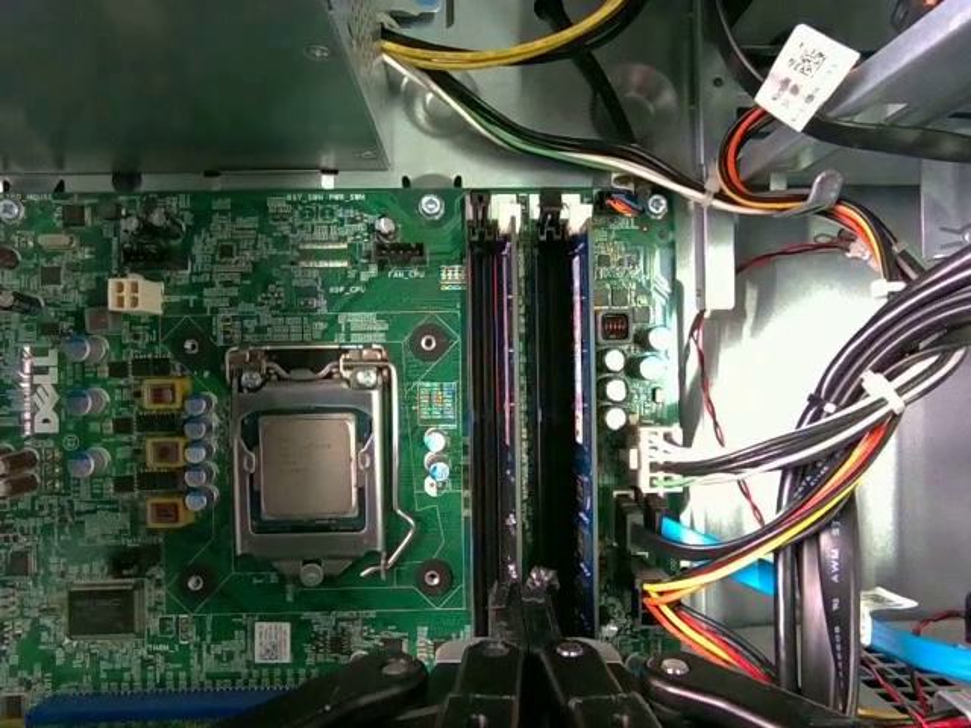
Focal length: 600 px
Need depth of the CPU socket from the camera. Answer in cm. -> About 18.6 cm
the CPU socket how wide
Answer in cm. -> About 4.7 cm
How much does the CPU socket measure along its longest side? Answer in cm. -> About 7.4 cm
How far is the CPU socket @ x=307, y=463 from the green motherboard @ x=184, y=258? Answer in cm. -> About 7.6 cm
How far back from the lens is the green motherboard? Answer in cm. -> About 18.9 cm
